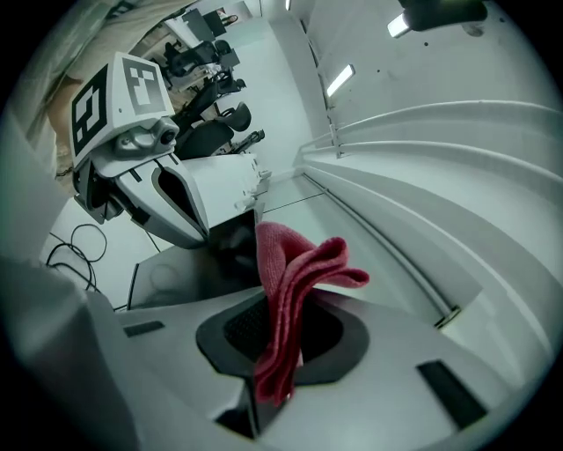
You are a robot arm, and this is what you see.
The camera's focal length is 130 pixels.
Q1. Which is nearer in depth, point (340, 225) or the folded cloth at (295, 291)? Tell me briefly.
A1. The folded cloth at (295, 291) is closest.

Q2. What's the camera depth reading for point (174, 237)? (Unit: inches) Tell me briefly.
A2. I'd say 4.0 inches.

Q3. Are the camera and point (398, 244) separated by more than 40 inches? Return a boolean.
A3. false

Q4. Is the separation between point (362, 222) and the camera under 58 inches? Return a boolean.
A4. true

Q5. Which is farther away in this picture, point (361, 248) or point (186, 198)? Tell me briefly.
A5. Point (361, 248) is further away.

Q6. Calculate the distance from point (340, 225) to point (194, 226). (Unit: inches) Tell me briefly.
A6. Close to 43.9 inches.

